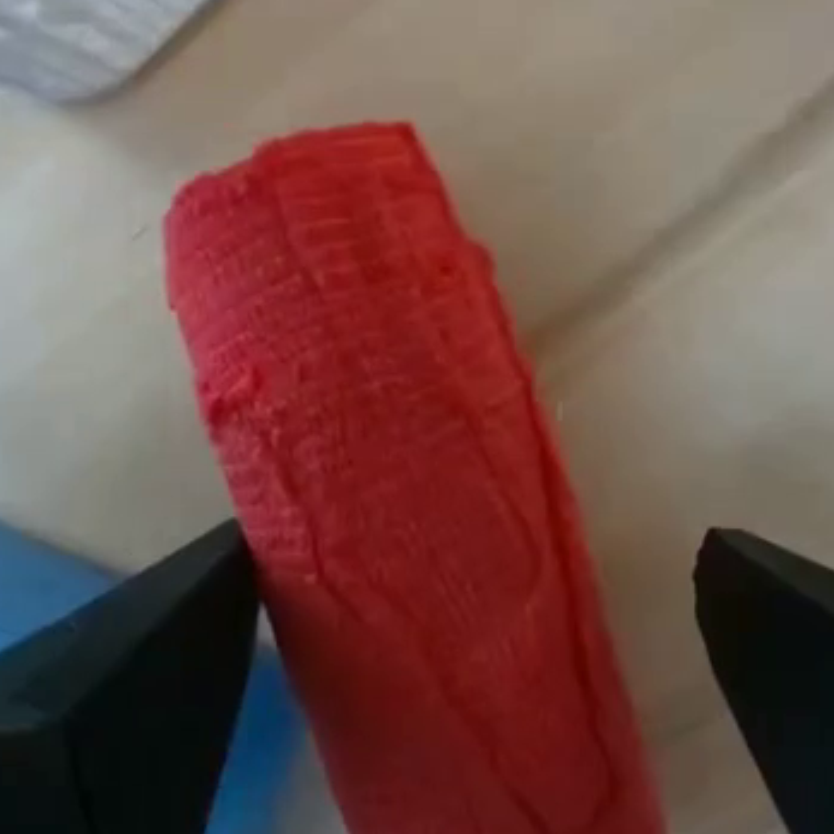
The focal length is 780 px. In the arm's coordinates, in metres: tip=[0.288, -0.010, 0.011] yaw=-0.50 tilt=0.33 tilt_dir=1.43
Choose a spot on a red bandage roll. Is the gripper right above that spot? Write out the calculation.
Red bandage roll: pixel (380, 460)
Going straight down, the gripper lands at: (479, 554)
Error right in the image ≈ -0.010 m
Error up in the image ≈ 0.015 m
Image right, in the arm's axes = (cos(yaw), sin(yaw)) = (cos(-0.50), sin(-0.50)) = (0.878, -0.479)
Image up, in the arm's axes = (-sin(yaw), cos(yaw)) = (0.479, 0.878)
Move = error right × image right + error up × image up = -0.010 × (0.878, -0.479) + 0.015 × (0.479, 0.878) = (-0.002, 0.018) m
Goal = tip + move = (0.288, -0.010) + (-0.002, 0.018) = (0.286, 0.008) m
Distance to move = √((-0.002)² + 0.018²) = 0.018 m
Lined up (within 0.02 m)? 0.018 < 0.02, so yes
